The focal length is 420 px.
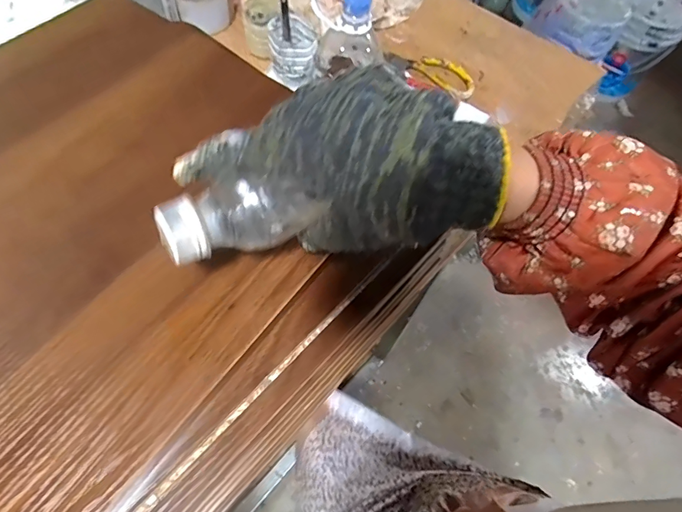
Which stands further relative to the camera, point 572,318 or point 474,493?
point 474,493

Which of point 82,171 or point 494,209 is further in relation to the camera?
point 82,171

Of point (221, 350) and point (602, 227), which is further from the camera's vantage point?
point (221, 350)

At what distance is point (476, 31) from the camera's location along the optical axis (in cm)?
71.6

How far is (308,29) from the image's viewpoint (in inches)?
23.03

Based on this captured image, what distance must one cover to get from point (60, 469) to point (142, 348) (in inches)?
2.72

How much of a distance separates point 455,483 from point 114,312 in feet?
1.39

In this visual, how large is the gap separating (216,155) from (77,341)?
0.458 ft

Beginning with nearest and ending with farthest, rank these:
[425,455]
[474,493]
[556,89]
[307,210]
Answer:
[307,210] < [474,493] < [425,455] < [556,89]

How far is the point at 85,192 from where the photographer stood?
298 millimetres

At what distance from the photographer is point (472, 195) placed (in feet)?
0.65

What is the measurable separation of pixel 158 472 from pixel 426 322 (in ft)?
3.80

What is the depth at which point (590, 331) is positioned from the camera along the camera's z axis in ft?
0.88

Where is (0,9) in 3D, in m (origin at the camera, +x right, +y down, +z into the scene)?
(-0.442, -0.320, 0.544)

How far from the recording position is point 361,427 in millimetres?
634

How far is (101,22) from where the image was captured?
38.8cm

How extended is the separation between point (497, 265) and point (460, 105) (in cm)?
44.6

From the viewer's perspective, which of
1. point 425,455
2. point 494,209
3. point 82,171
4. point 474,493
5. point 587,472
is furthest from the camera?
point 587,472

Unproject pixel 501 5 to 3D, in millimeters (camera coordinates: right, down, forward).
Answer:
(652, -1017, 1699)

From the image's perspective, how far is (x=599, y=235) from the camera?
8.14 inches

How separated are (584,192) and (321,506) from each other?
0.55 m

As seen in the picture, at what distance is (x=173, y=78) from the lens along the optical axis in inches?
13.62

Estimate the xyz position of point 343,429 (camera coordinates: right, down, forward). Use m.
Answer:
(0.004, 0.269, 0.652)
